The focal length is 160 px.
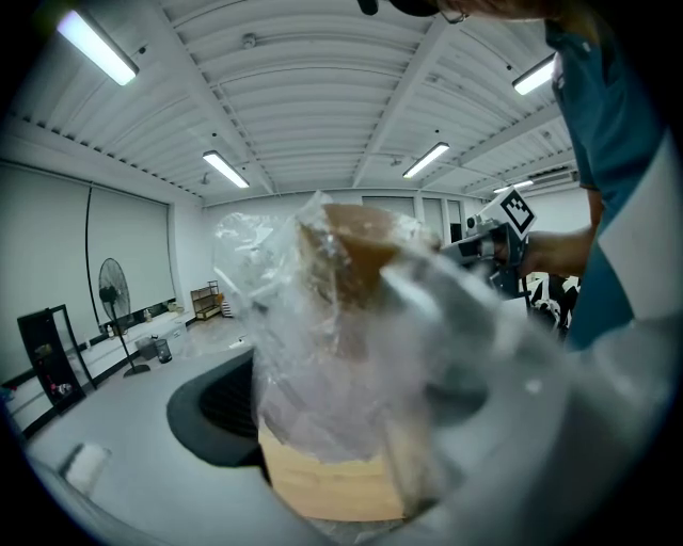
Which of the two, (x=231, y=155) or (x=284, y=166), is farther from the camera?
(x=284, y=166)

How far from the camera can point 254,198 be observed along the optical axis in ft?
11.59

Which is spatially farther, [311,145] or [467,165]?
[467,165]

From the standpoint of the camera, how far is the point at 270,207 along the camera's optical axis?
3.61 meters

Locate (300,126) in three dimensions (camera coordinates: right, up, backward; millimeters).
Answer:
(-513, 1941, -1673)

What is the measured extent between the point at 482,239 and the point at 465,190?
613.9 centimetres

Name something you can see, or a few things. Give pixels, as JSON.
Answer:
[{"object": "container", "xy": [332, 353]}]

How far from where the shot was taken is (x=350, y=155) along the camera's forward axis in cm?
254.6

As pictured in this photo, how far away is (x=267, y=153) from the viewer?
211.9 centimetres

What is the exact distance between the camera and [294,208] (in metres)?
3.70

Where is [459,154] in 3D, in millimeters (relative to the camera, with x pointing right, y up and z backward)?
(2376, 2335, -2305)

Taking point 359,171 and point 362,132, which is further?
point 359,171

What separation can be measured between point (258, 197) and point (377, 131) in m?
3.07

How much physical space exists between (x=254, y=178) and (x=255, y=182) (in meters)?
0.23

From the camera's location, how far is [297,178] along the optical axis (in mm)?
3267

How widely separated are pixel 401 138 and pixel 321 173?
5.860ft

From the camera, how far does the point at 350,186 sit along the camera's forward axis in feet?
12.07

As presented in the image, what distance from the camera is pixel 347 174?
10.914 ft
